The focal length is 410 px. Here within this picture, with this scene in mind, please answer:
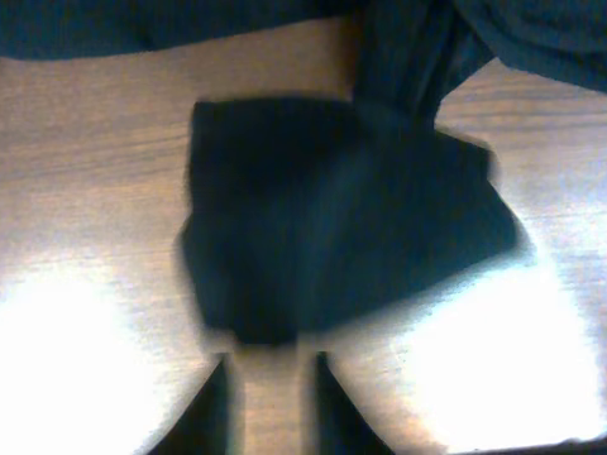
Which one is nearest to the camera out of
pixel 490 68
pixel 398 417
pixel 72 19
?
pixel 72 19

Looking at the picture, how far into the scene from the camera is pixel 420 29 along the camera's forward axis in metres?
0.26

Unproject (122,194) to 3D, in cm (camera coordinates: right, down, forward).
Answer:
(-13.3, -2.5, 29.1)

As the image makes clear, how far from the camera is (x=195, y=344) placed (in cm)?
34.0

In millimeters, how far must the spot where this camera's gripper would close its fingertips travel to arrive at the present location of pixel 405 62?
231

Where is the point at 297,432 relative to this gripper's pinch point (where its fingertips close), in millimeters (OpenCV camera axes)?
(2, 159, 288)

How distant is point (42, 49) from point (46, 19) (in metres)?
0.02

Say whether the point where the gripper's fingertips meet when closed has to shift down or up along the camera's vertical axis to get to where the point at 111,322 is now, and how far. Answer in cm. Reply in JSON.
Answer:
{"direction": "down", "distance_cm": 4.4}

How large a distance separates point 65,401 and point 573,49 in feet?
1.53

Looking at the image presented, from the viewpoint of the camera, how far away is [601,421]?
417 mm

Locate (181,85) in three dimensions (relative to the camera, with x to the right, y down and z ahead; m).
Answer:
(-0.082, -0.096, 0.271)

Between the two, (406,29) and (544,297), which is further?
(544,297)

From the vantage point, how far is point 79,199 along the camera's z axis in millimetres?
289

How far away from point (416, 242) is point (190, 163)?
16.0cm

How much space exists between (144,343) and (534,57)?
1.148ft

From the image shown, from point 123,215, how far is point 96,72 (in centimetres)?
10.0

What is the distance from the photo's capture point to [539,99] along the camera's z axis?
11.85 inches

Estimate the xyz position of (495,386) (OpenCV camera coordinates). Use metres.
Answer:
(0.176, 0.146, 0.388)

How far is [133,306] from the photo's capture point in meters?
0.32

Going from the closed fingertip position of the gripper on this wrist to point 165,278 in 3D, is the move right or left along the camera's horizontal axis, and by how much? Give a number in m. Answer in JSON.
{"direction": "left", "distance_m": 0.102}

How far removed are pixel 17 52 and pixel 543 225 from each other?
0.40 meters

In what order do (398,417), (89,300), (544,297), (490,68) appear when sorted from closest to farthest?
(490,68) → (89,300) → (544,297) → (398,417)

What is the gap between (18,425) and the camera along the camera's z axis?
0.35m

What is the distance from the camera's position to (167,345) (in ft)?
1.11

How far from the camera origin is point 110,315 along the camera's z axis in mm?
323

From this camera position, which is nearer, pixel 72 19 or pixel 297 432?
pixel 72 19

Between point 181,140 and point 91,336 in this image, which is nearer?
point 181,140
